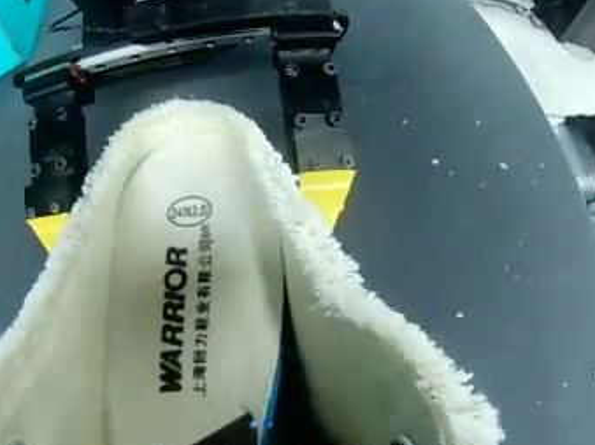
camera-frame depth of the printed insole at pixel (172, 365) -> Approximately 10.0 centimetres
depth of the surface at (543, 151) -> Approximately 19.4 centimetres
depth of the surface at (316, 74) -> Approximately 13.2 centimetres
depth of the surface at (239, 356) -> Approximately 10.4 centimetres
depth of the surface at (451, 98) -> Approximately 20.0 centimetres
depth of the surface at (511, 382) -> Approximately 14.1 centimetres
